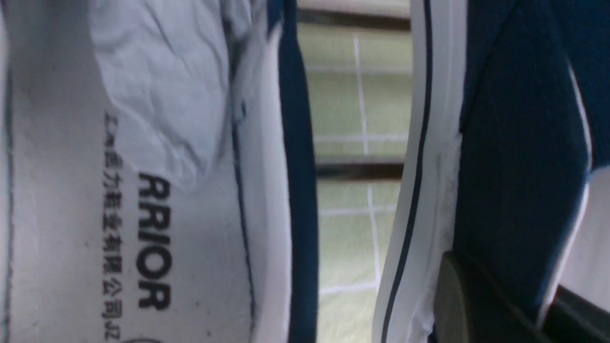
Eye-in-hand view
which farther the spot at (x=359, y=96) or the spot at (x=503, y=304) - The spot at (x=359, y=96).
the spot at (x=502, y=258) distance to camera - 9.8 centimetres.
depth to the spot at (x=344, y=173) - 24.3 centimetres.
